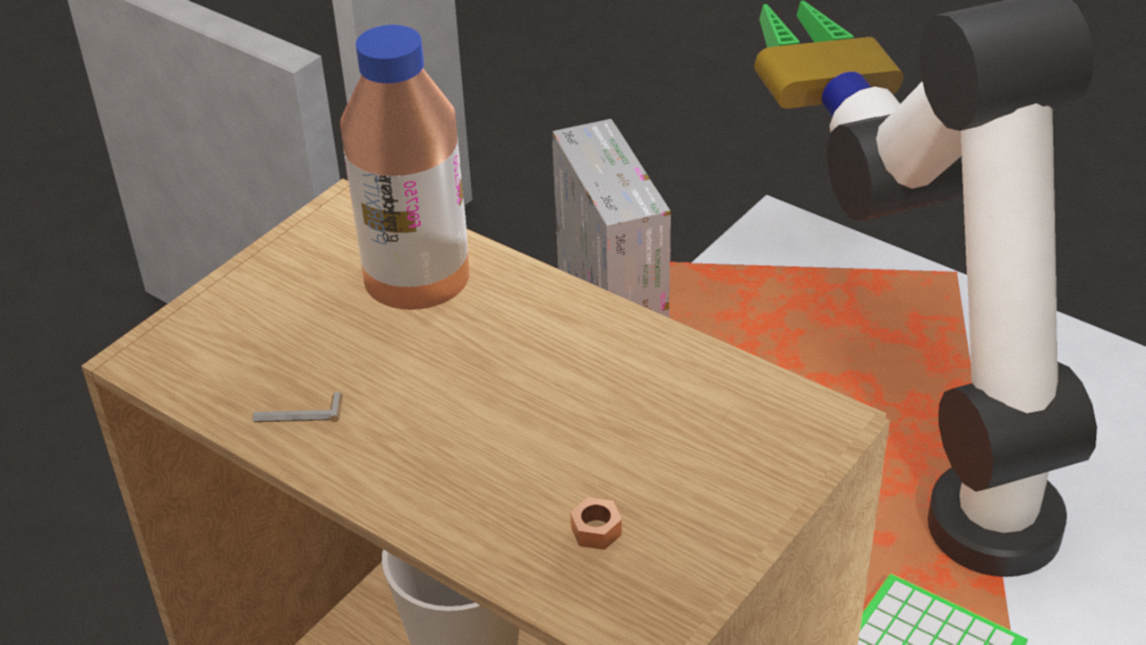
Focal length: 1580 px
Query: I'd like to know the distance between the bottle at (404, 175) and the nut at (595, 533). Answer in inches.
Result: 7.7 in
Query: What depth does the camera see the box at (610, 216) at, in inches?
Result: 58.5 in
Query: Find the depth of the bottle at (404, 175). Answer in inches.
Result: 29.0 in
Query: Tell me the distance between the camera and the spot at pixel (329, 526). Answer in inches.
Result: 38.7 in
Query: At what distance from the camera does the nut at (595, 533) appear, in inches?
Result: 26.0 in
